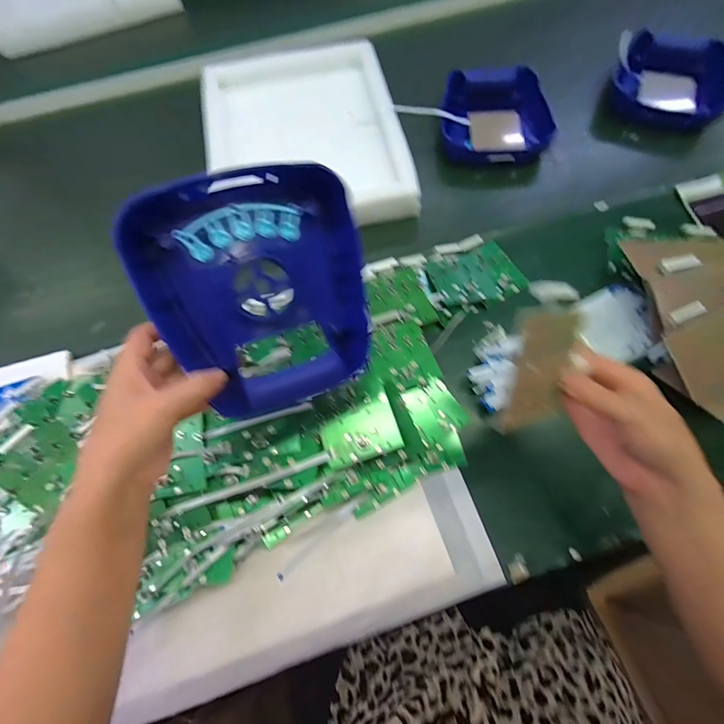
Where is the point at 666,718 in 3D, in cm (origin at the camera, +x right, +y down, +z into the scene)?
(51.1, 59.8, 61.7)

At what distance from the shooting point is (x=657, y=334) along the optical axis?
1.419 feet

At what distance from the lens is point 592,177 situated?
1.885ft

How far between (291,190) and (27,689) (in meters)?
0.370

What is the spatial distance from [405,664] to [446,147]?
2.316ft

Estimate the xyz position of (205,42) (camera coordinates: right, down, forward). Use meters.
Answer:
(-0.455, -0.930, 1.068)

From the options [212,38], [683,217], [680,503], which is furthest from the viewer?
[212,38]

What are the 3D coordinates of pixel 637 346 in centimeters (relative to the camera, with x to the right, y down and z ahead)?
(33.3, -1.9, 44.3)

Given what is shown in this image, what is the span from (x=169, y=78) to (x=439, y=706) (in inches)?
37.94

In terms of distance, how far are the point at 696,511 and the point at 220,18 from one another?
4.837 ft

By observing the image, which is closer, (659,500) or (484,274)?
(659,500)

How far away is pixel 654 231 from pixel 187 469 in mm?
655

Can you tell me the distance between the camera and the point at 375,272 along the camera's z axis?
0.469 meters

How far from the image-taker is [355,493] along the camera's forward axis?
1.246 ft

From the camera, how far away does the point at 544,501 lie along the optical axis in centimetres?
40.8

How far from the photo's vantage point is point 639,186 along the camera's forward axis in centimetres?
54.8

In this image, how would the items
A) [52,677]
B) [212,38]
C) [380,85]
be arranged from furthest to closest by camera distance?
[212,38], [380,85], [52,677]

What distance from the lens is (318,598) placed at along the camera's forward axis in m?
0.368

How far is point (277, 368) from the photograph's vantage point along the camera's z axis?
1.367 feet

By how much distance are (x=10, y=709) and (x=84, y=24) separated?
1.124 m

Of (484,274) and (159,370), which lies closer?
(159,370)

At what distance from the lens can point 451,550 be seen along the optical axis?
380mm
